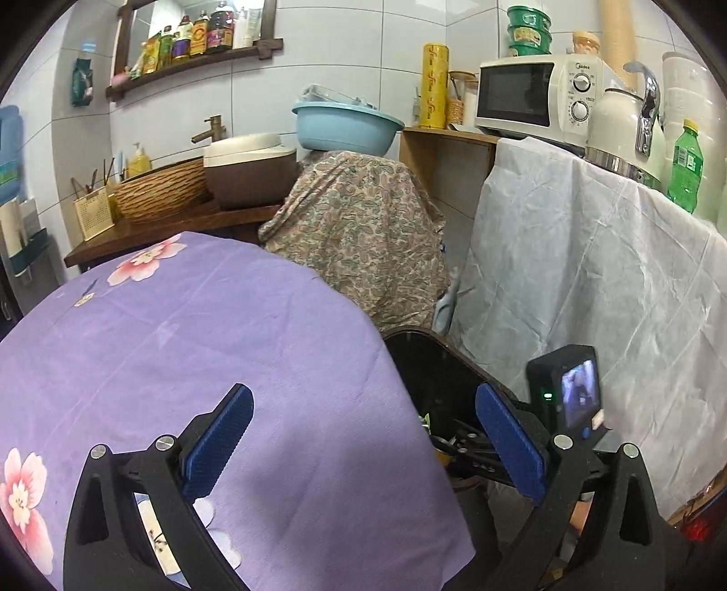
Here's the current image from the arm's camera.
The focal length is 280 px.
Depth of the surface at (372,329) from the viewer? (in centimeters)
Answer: 28.3 cm
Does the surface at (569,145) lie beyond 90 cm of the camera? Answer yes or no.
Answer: no
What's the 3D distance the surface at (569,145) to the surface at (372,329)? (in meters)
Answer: 0.597 m
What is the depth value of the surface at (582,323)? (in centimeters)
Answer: 35.8 cm
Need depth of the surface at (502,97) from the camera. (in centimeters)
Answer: 55.6 cm
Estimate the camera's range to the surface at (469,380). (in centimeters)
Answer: 46.2 cm
